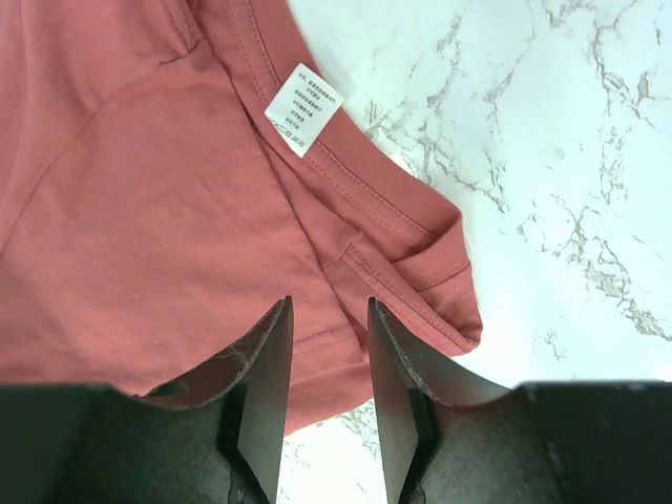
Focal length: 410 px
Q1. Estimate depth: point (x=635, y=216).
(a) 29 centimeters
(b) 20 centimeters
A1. (b)

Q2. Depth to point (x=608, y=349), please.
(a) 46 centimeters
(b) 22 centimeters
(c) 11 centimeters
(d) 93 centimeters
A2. (b)

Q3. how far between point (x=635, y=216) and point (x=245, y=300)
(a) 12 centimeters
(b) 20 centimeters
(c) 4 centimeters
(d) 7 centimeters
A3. (b)

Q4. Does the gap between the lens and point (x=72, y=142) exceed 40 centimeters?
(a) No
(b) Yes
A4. (a)

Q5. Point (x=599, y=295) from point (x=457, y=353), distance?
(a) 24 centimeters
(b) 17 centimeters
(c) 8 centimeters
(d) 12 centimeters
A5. (c)

